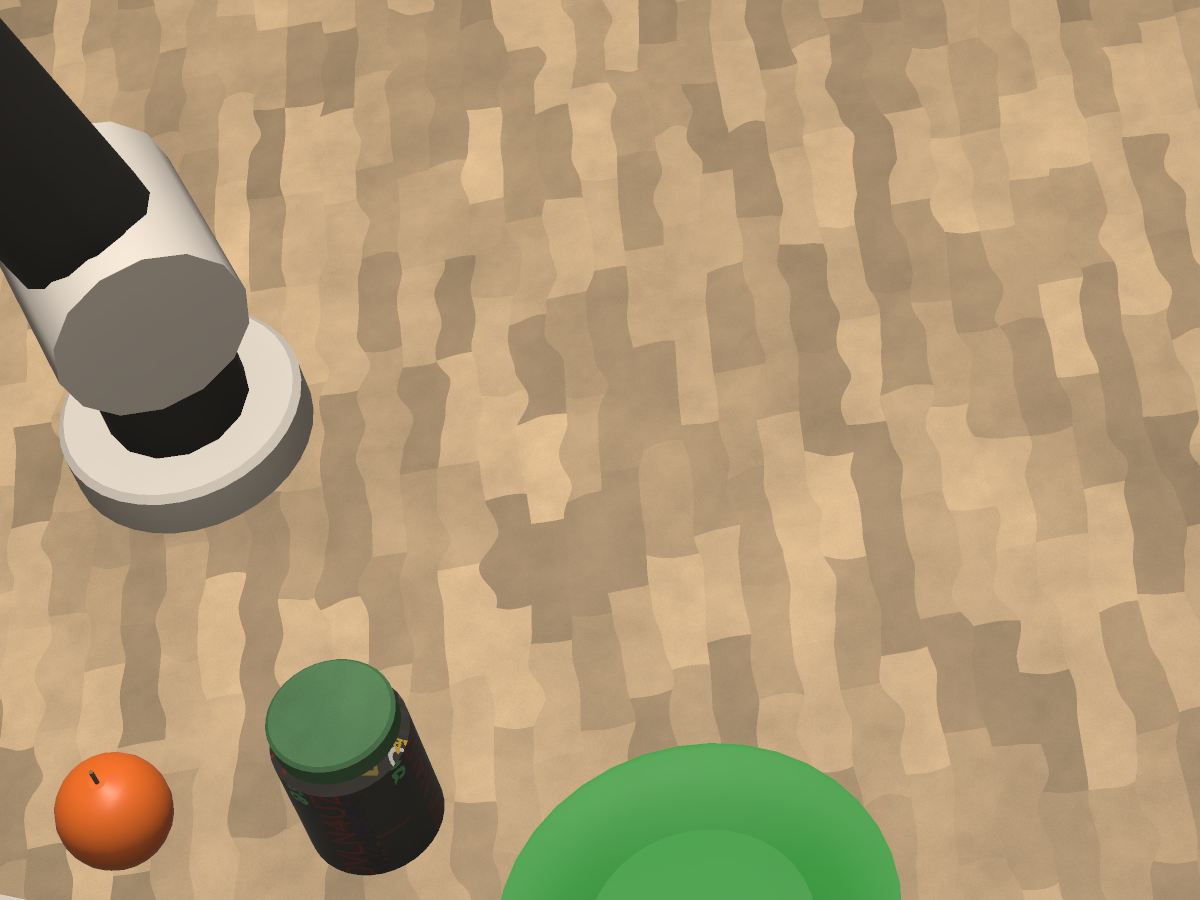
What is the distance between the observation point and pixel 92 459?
1700mm

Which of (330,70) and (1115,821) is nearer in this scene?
(1115,821)

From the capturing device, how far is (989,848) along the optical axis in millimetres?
1478

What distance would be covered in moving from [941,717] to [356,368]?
0.429 meters

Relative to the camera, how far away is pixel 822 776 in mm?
1502

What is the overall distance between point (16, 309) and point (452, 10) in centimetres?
34.1

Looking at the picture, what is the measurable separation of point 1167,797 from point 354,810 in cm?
40.1

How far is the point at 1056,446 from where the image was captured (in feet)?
5.325

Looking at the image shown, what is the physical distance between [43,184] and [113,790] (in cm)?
31.0

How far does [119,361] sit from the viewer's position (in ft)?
5.224

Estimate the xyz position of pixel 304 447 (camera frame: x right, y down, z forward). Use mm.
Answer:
(-169, -1, 1716)

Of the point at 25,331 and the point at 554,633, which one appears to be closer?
the point at 554,633

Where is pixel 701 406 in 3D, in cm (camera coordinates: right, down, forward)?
(5.7, -2.4, 168.7)

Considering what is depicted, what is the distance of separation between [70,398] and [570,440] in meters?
0.294

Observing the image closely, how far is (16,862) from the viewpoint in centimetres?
158.2

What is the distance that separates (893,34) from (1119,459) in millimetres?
362

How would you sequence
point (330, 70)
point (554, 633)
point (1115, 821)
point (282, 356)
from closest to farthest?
point (1115, 821)
point (554, 633)
point (282, 356)
point (330, 70)

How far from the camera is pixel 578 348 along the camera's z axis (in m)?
1.730

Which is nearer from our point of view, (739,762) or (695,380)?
(739,762)

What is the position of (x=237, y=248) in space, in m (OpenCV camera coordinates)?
(-0.222, -0.123, 1.832)

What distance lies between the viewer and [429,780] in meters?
1.518

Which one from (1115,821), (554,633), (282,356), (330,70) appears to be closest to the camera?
(1115,821)

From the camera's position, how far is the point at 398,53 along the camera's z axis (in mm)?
1913
